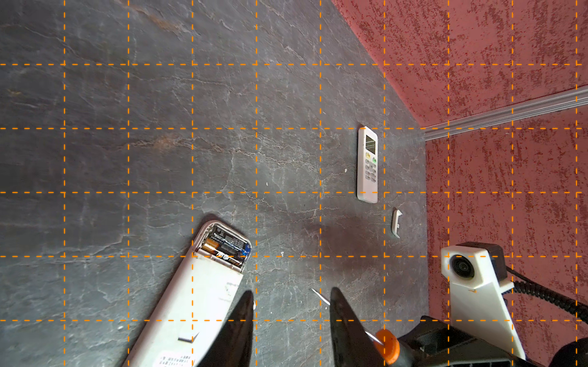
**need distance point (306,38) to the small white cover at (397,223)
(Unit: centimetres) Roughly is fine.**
40 cm

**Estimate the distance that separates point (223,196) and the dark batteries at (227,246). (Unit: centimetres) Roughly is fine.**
5 cm

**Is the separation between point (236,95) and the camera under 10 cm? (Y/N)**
N

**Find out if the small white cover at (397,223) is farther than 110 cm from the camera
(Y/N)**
N

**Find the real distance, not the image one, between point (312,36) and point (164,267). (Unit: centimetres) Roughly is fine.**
35 cm

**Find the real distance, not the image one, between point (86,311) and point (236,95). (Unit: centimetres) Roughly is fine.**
20 cm

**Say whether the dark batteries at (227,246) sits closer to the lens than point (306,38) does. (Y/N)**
Y

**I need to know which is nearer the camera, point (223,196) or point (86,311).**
point (86,311)

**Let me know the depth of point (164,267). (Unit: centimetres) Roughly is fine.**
17 cm

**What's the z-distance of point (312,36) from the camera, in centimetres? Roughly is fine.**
33 cm

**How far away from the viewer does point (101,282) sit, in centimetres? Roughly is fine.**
14 cm

